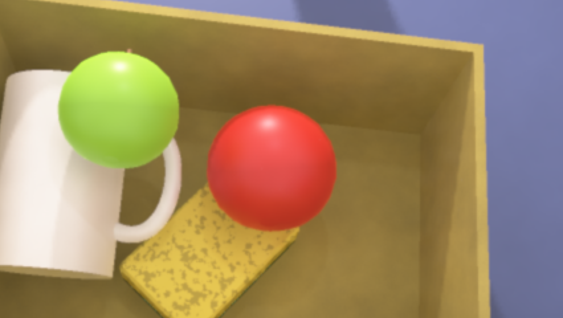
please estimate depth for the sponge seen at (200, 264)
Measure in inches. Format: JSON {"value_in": 19.5}
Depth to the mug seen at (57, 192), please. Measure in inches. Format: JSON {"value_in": 17.6}
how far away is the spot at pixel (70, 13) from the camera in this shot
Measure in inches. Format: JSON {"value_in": 18.4}
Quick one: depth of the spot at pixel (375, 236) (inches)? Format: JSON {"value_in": 21.5}
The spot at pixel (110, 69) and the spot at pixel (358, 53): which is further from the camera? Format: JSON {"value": "spot at pixel (358, 53)"}
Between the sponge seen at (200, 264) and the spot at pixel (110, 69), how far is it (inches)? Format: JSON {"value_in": 5.8}
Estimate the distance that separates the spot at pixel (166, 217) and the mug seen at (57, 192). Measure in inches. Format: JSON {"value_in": 2.7}
